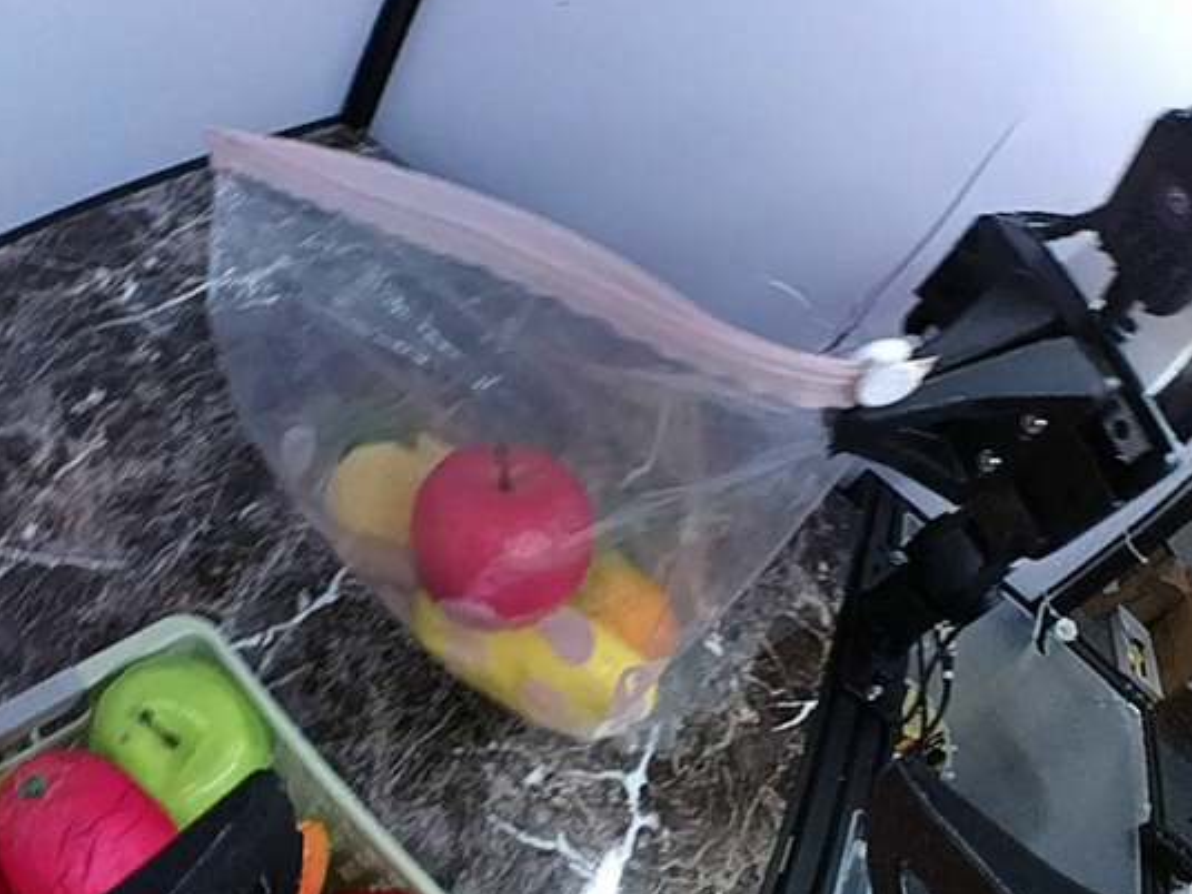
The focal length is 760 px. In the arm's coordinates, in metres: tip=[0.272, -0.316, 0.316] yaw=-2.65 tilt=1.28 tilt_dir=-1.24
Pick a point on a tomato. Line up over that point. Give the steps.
Tomato: pixel (76, 823)
Spot straight below the gripper: below the picture
Gap right in the picture ≈ -0.089 m
Gap up in the picture ≈ 0.012 m
Picture right, in the arm's axes = (cos(yaw), sin(yaw)) = (cos(-2.65), sin(-2.65)) = (-0.882, -0.472)
Picture up, in the arm's axes = (-sin(yaw), cos(yaw)) = (0.472, -0.882)
Move = gap right × picture right + gap up × picture up = -0.089 × (-0.882, -0.472) + 0.012 × (0.472, -0.882) = (0.084, 0.031) m
New position = tip + move = (0.272, -0.316) + (0.084, 0.031) = (0.356, -0.285) m
Length of the move = √(0.084² + 0.031²) = 0.090 m
Already lined up (within 0.02 m)? 0.090 ≥ 0.02, so no
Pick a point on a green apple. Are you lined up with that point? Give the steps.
Green apple: pixel (174, 719)
Spot straight below the gripper: below the picture
Gap right in the picture ≈ -0.070 m
Gap up in the picture ≈ 0.073 m
Picture right, in the arm's axes = (cos(yaw), sin(yaw)) = (cos(-2.65), sin(-2.65)) = (-0.882, -0.472)
Picture up, in the arm's axes = (-sin(yaw), cos(yaw)) = (0.472, -0.882)
Move = gap right × picture right + gap up × picture up = -0.070 × (-0.882, -0.472) + 0.073 × (0.472, -0.882) = (0.096, -0.031) m
New position = tip + move = (0.272, -0.316) + (0.096, -0.031) = (0.368, -0.347) m
Length of the move = √(0.096² + (-0.031)²) = 0.101 m
Lined up (within 0.02 m)? 0.101 ≥ 0.02, so no
